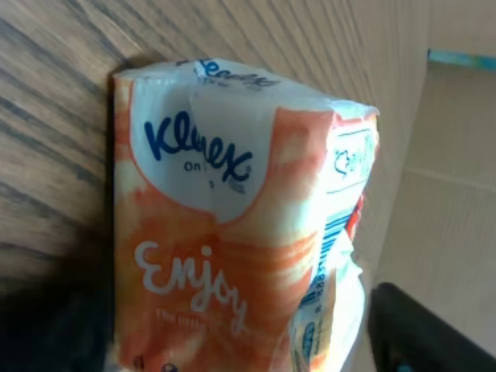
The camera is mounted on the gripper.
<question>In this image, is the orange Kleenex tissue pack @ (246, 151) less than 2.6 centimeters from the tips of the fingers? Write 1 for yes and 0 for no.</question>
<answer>0</answer>
